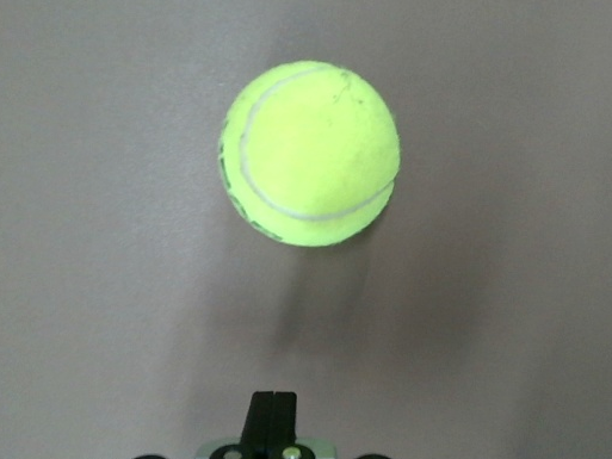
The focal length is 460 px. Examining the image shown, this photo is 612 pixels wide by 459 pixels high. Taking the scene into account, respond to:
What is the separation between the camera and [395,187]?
8.03 inches

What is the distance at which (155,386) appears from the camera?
0.670ft

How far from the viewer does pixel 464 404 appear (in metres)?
0.216

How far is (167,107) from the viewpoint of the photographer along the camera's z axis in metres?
0.194

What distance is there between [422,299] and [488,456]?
3.34 inches

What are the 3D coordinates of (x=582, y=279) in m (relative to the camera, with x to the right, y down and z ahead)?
(0.129, 0.023, 0.215)

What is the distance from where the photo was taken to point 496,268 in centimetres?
21.2

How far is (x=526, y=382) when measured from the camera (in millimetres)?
218

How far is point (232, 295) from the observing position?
0.668ft

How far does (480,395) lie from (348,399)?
0.207 feet

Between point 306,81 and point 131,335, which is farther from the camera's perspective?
point 131,335

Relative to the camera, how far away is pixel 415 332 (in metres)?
0.212

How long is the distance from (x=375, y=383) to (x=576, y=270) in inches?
4.23

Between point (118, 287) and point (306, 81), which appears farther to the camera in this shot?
point (118, 287)

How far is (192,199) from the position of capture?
199 millimetres

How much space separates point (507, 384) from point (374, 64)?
16.0 cm

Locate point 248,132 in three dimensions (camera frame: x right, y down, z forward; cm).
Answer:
(-1.8, -3.1, 14.8)

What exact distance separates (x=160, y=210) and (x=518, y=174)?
159mm

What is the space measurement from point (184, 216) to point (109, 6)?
90 mm

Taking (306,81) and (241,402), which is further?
(241,402)

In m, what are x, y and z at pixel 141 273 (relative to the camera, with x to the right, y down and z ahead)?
(-0.072, 0.019, 0.200)
